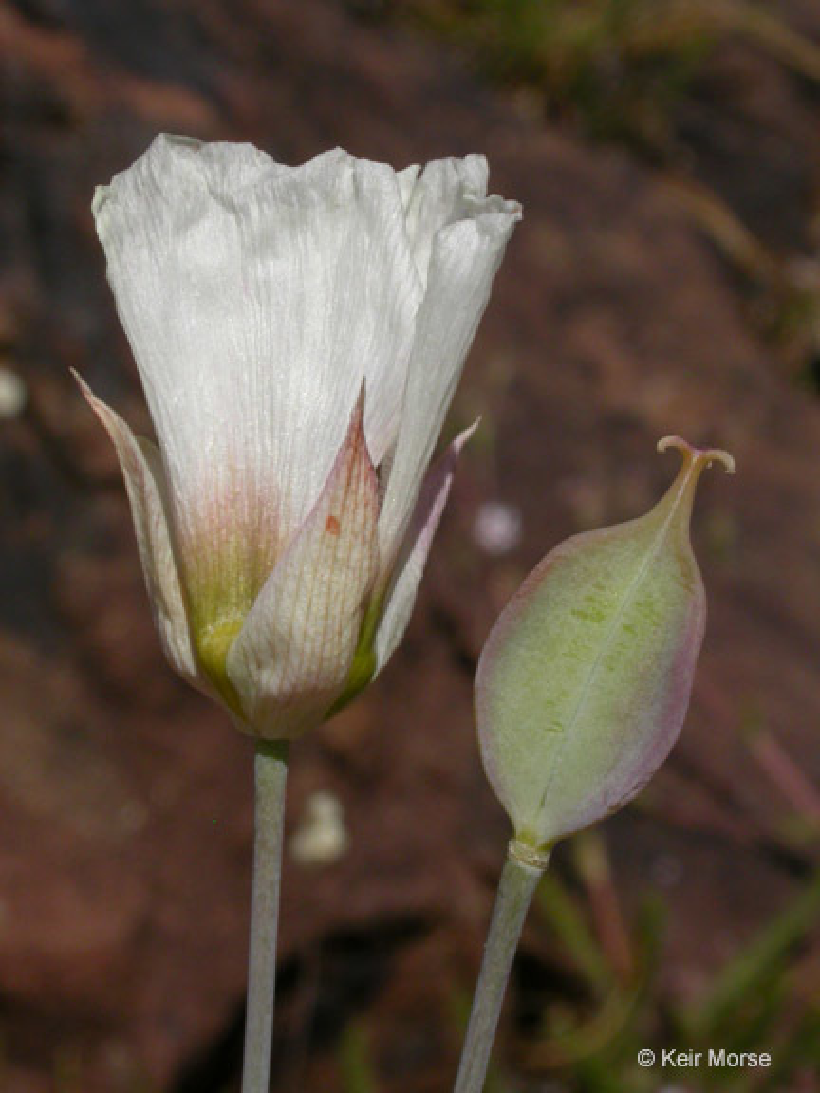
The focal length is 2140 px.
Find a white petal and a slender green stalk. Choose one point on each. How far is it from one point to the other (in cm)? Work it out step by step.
White petal: at (259, 331), depth ~ 13.3 cm
Slender green stalk: at (264, 911), depth ~ 12.5 cm
Gap in the image plane ~ 3.5 cm
Depth gap = 13.3 - 12.5 = 0.8 cm
Distance = sqrt(gap in the image plane**2 + depth gap**2) = sqrt(3.5**2 + 0.8**2) = 3.6 cm
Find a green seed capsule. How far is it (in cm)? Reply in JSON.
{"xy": [595, 665], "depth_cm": 12.5}
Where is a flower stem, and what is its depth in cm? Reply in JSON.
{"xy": [498, 961], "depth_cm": 12.0}
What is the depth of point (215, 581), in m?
0.133
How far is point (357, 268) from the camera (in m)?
0.132
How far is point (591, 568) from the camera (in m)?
0.126
